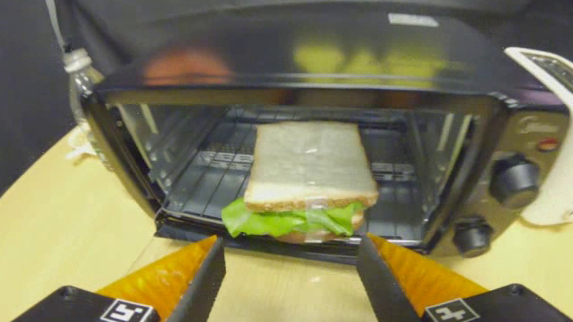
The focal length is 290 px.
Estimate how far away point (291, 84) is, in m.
0.151
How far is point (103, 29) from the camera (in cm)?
66.4
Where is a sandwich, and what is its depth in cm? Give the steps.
Pixel: (311, 186)
Edges: (247, 181), (375, 181)
Size in pixels = 375 − 247 = 128 px
Physical size ≈ 11.3 cm
Distance = focal length × physical size / size in pixels = 290 × 11.3 / 128 = 25.6 cm
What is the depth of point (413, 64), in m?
0.162
